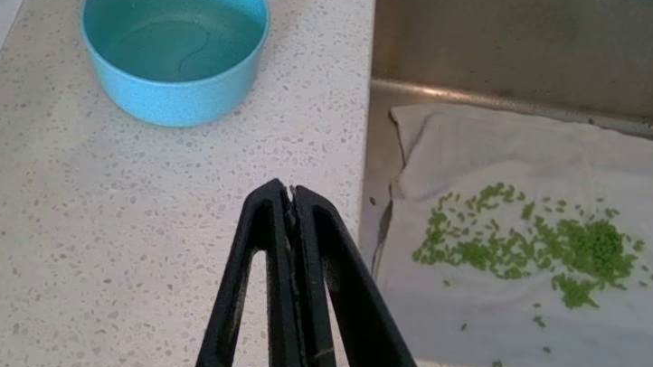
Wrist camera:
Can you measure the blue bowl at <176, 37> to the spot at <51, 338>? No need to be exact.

215mm

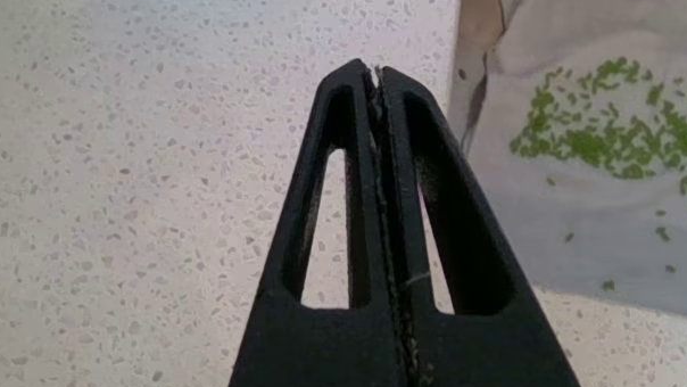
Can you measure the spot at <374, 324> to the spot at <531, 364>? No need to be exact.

16mm

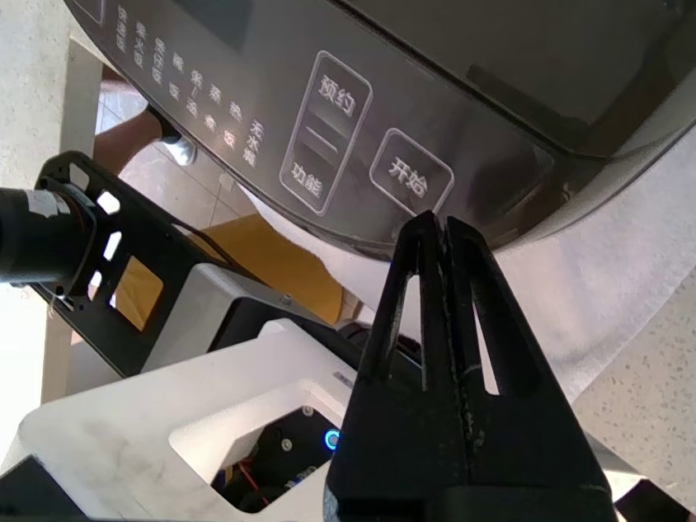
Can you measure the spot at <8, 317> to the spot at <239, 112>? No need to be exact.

836mm

